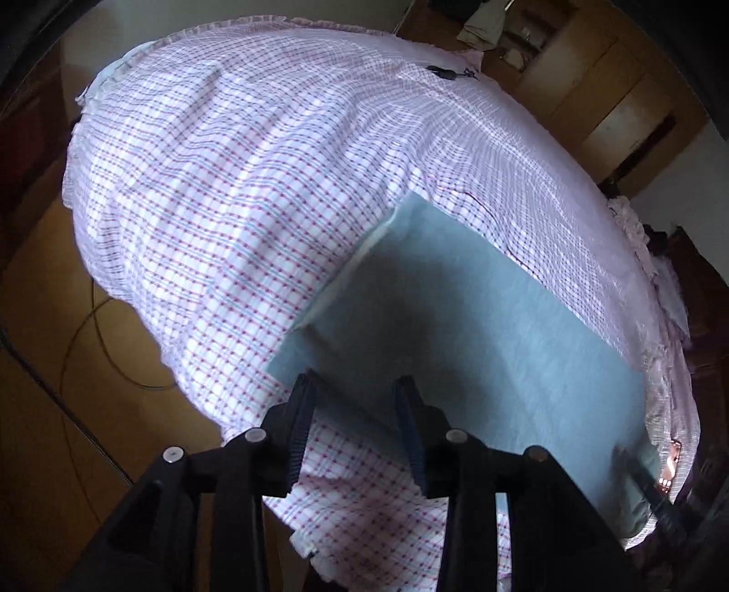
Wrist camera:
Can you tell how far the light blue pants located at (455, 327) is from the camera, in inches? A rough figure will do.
It's about 6 in away.
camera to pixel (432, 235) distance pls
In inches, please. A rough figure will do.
Estimated at 7 in.
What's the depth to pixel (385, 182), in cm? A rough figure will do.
Looks like 18 cm.
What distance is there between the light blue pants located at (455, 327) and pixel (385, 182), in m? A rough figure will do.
Straight line: 0.11 m.
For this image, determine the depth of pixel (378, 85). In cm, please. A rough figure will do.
23 cm or so.
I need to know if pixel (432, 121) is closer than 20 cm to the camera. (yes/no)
no
